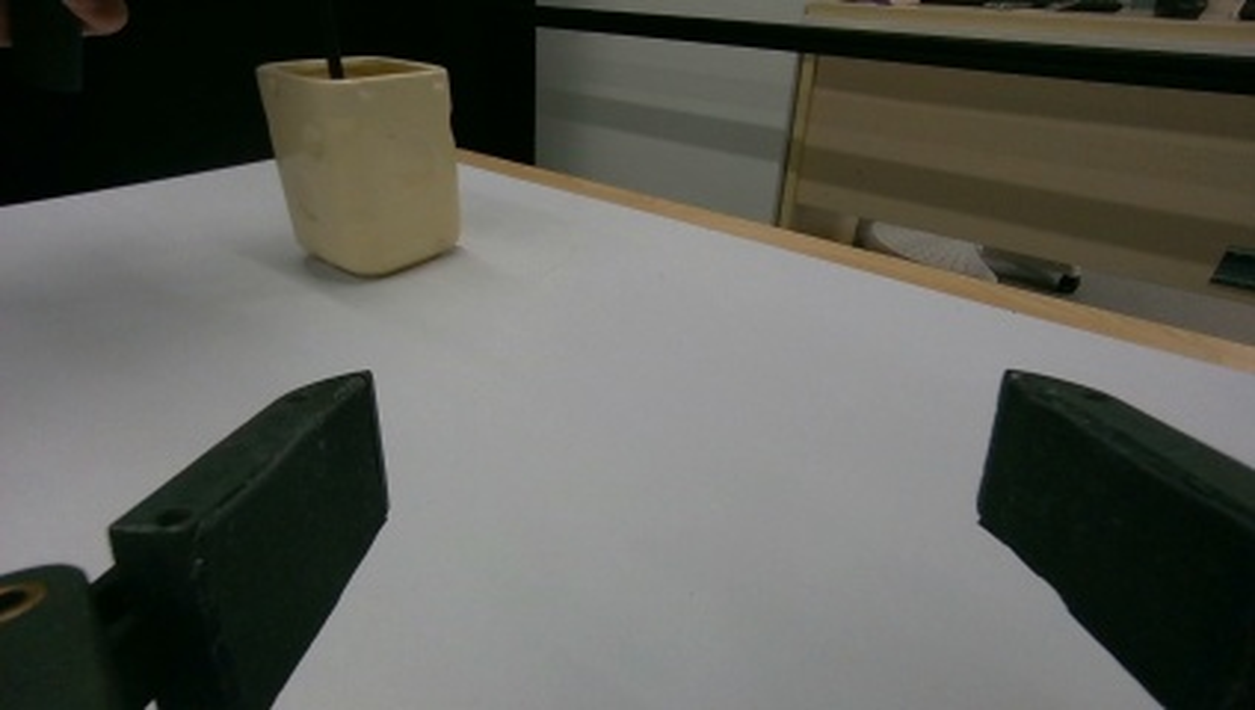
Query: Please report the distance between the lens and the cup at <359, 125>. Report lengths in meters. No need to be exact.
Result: 0.33m
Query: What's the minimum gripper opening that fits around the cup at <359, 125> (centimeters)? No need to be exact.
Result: 10cm
